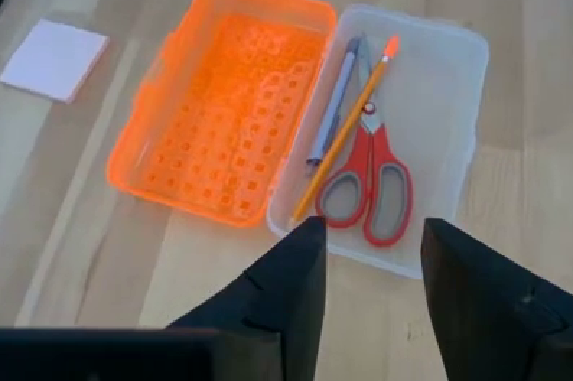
- I want to know the distance between the gripper fingertips and the grey pen at column 337, row 100. Report lengths in inches. Digits only.
= 12.0
